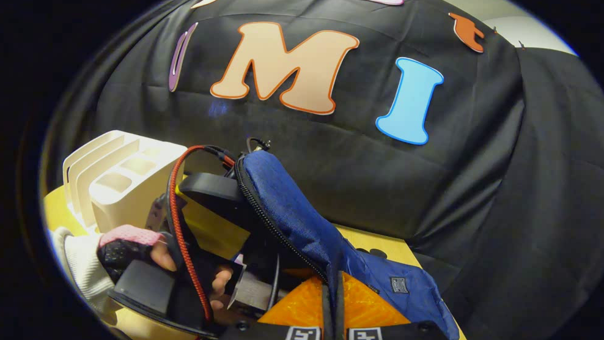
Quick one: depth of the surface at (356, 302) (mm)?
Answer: About 81 millimetres from the camera.
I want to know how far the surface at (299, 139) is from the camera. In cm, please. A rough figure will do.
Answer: Approximately 55 centimetres.
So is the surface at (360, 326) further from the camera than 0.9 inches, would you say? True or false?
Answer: true
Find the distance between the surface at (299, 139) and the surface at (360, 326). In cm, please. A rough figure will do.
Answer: Around 52 centimetres.
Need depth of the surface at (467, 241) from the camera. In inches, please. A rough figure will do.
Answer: Roughly 20 inches from the viewpoint.
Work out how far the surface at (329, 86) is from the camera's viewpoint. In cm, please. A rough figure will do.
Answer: Maybe 50 centimetres.
